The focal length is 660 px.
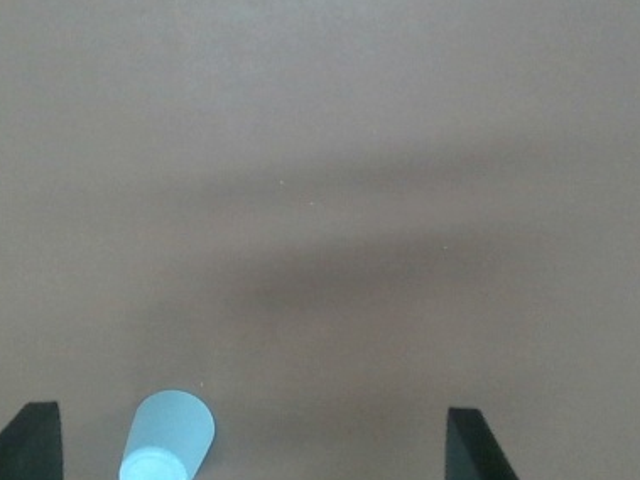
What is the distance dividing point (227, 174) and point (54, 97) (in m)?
0.161

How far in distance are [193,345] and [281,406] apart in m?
0.099

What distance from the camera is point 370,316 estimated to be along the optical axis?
1.957 feet

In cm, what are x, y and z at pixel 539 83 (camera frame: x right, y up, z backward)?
(18.4, 13.2, -54.4)

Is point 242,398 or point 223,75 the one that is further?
point 242,398

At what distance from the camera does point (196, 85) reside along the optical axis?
0.541 meters

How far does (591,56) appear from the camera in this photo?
0.539 m

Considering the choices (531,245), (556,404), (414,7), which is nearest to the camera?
(414,7)

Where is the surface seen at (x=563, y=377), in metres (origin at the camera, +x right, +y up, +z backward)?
(0.222, -0.125, -0.614)

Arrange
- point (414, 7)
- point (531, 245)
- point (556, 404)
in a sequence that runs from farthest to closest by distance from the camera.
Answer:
point (556, 404), point (531, 245), point (414, 7)

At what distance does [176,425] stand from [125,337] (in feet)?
0.300

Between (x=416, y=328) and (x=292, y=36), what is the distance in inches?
11.00

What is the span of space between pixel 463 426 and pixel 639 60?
19.31 inches

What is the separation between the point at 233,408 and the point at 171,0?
0.368 meters

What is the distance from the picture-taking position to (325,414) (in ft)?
2.038

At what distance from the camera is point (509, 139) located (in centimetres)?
55.6

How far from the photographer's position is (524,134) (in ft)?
1.821

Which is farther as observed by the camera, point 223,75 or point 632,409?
point 632,409

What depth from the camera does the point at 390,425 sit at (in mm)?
625

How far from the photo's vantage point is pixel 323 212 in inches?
22.48

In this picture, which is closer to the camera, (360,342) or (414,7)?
(414,7)

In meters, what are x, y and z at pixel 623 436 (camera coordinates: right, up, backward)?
(0.282, -0.182, -0.630)

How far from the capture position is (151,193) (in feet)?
1.853
